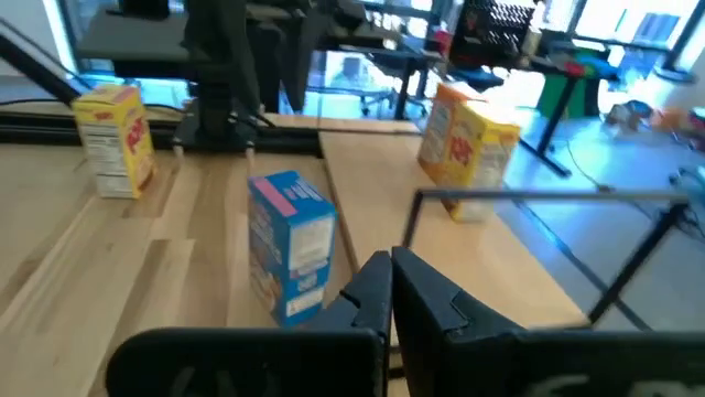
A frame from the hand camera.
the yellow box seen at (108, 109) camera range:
38.3 cm
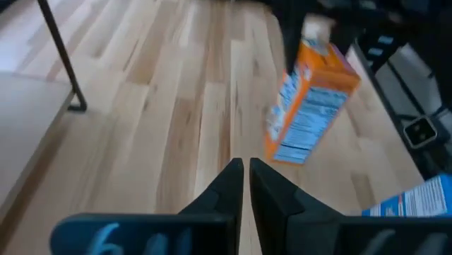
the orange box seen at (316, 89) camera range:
20.1 cm
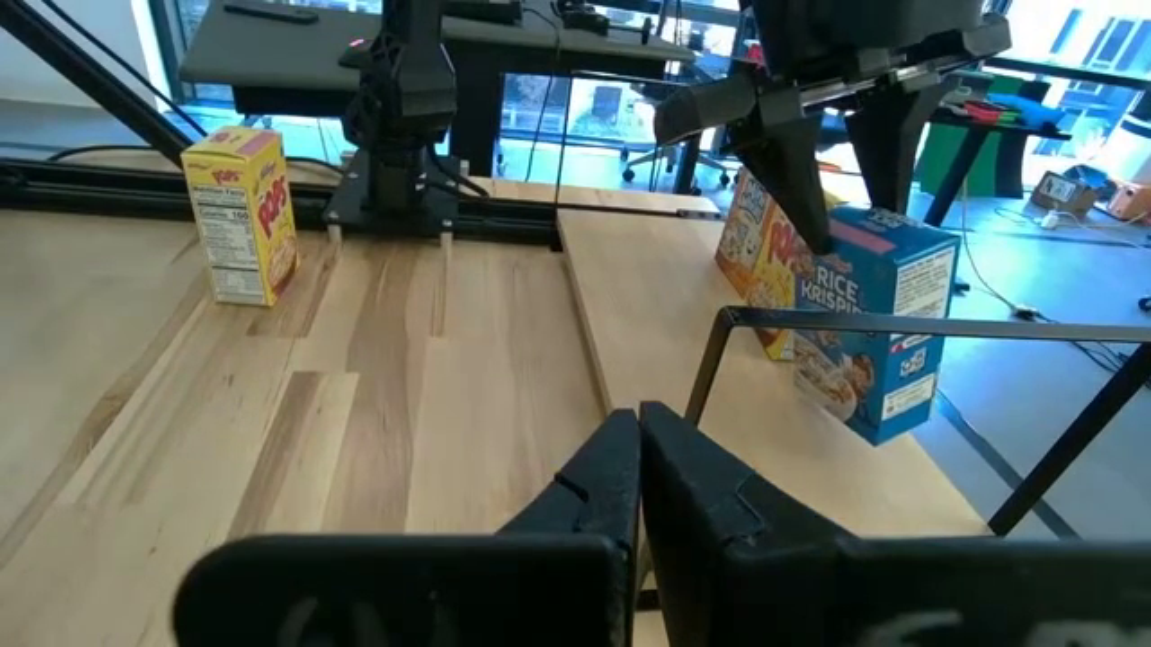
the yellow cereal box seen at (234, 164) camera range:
39.9 cm
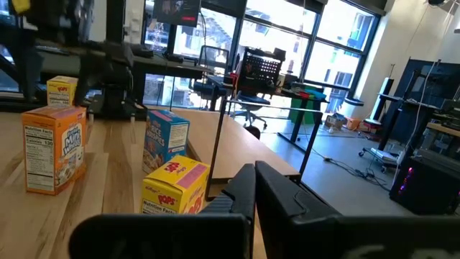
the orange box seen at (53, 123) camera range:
30.7 cm
